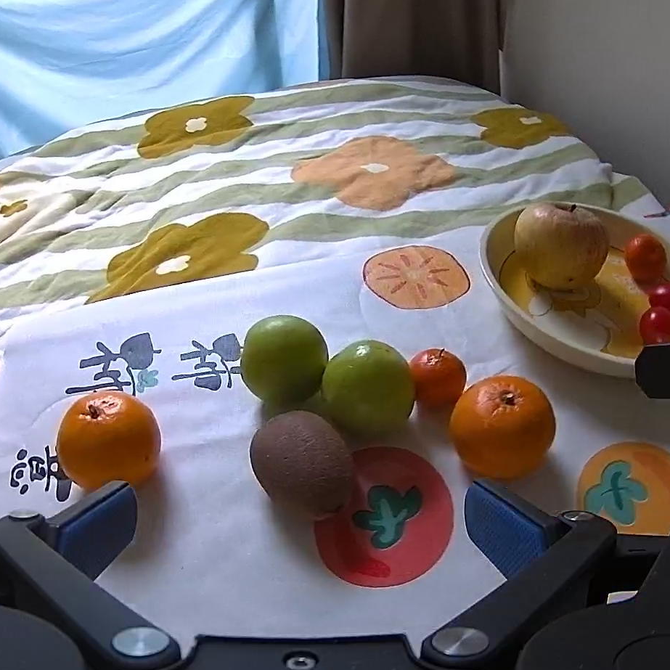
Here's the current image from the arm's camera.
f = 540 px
To nest the wrinkled brown apple onto the green fruit at (368, 388), which horizontal direction must the wrinkled brown apple move as the camera sees it: left or right? Left
Would the centre of the photo get closer to the wrinkled brown apple if the wrinkled brown apple were nudged slightly rightward? No
To crop the red tomato at (392, 533) out of the photo while keeping the wrinkled brown apple, which edge should you trim from: bottom or top? Bottom
With pixel rows counted downward from the top edge, which has the larger row number, the wrinkled brown apple or the red tomato at (392, 533)? The red tomato
